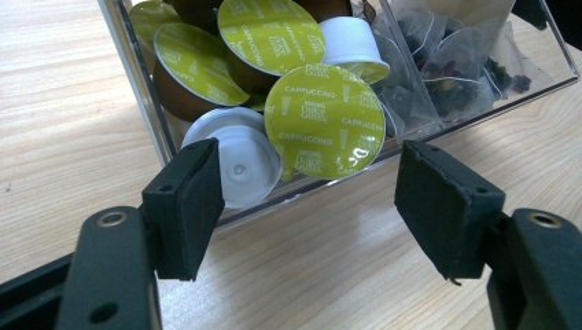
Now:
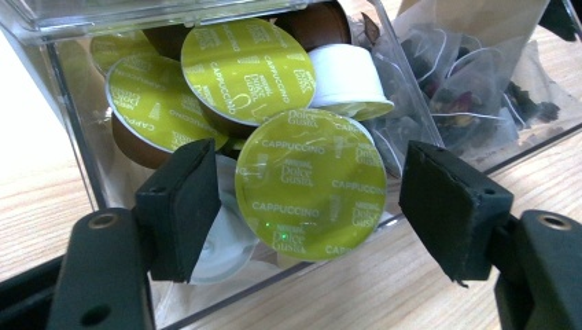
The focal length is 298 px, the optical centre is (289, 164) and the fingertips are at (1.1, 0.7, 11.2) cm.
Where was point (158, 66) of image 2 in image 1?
[191, 34]
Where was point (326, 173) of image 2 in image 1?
[337, 112]
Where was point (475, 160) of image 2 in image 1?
[457, 121]
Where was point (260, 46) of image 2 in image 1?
[279, 15]
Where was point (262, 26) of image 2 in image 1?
[280, 0]
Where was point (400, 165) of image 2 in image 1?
[396, 128]
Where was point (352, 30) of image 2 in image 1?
[353, 10]
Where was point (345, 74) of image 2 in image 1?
[348, 40]
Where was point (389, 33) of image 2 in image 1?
[387, 13]
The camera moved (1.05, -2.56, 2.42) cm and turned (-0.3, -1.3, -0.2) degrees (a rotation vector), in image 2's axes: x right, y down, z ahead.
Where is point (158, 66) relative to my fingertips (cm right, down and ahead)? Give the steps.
In image 1: (191, 34)
Lens distortion: small
Without the rotation = (191, 34) rotated by (0.3, 1.3, 0.2) degrees = (199, 33)
Parallax in x = 199 - 158 = 41 px
Pixels from centre = 199 - 289 = -90 px
Depth = (focal length * move right - pixels from centre * move ahead) / parallax = (298 * 1.05 - (-90) * 2.42) / 41 = (312.9 - (-217.8)) / 41 = 530.7 / 41 = 12.9 cm
Right of the camera = (x - centre x) * depth / focal length = (158 - 289) * 12.9 / 298 = -5.7 cm
Down from the camera = (y - centre y) * depth / focal length = (66 - 164) * 12.9 / 298 = -4.2 cm
From the fingertips = (right, down, depth) - fingertips = (-5.7, -4.2, 12.9) - (1.1, 0.7, 11.2) = (-6.8, -4.9, 1.7) cm
Is that point where the fingertips would close? no
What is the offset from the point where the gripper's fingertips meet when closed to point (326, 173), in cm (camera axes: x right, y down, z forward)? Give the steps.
In image 1: (337, 112)
Lens distortion: small
Without the rotation = (337, 112) rotated by (0.3, 1.3, 0.2) degrees = (344, 110)
Parallax in y = 110 - 173 = -63 px
Pixels from centre = 110 - 164 = -54 px
Depth = (focal length * move down - pixels from centre * move ahead) / parallax = (298 * (-2.56) - (-54) * 2.42) / (-63) = (-762.88 - (-130.68)) / (-63) = -632.2 / (-63) = 10.0 cm
Right of the camera = (x - centre x) * depth / focal length = (326 - 289) * 10.0 / 298 = 1.2 cm
Down from the camera = (y - centre y) * depth / focal length = (173 - 164) * 10.0 / 298 = 0.3 cm
From the fingertips = (right, down, depth) - fingertips = (1.2, 0.3, 10.0) - (1.1, 0.7, 11.2) = (0.1, -0.4, -1.2) cm
Is that point where the fingertips would close? yes
